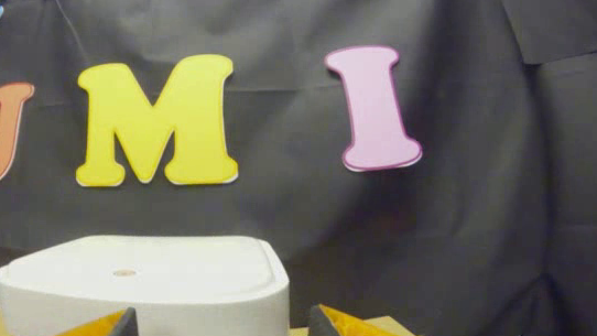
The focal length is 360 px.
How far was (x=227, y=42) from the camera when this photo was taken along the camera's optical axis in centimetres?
69.9

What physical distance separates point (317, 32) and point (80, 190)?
64.0cm

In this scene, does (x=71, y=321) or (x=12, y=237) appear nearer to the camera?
(x=71, y=321)

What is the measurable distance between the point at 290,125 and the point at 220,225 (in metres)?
0.260

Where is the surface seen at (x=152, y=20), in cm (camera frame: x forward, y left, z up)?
(68.3, 31.7, 38.7)

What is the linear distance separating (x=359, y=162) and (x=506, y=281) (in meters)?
0.500

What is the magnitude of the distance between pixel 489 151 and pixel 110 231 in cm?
83.6

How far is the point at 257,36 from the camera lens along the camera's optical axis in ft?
2.328

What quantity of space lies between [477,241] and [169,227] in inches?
26.05

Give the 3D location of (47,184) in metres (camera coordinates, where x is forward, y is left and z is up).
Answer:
(0.603, 0.524, -0.043)

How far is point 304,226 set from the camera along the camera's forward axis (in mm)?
663

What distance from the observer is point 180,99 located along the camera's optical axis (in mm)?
668

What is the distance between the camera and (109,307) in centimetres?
16.0

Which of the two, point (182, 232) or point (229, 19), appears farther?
point (229, 19)

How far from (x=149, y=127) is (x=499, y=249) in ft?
2.723

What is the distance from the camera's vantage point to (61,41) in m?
0.642

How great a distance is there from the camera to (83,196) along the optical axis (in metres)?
0.619

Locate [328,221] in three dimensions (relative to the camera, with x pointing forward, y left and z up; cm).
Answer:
(66.7, -6.1, -11.7)

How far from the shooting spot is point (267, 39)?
71.1 centimetres

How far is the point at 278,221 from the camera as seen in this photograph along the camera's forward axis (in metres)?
0.661
